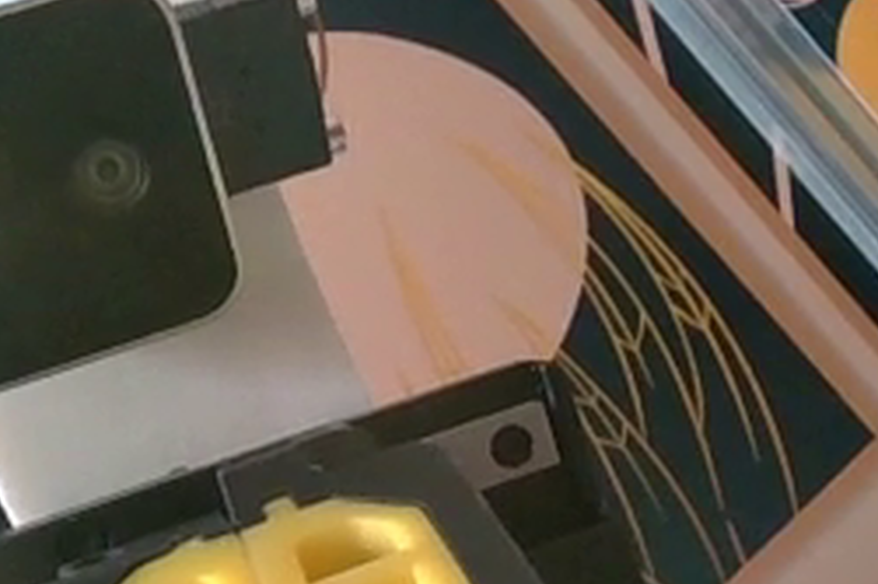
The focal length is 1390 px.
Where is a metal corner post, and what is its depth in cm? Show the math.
Position in the image: (781, 78)
Edges: (718, 81), (792, 18)
Span in the image = √((792 - 718)² + (81 - 18)²) = 97 px
True span ≈ 5.2 cm
Depth = focal length × true span / span in the image = 1390 × 5.2 / 97 = 74.5 cm
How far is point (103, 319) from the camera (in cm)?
16.4
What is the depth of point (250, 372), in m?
0.178
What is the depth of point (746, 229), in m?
0.809
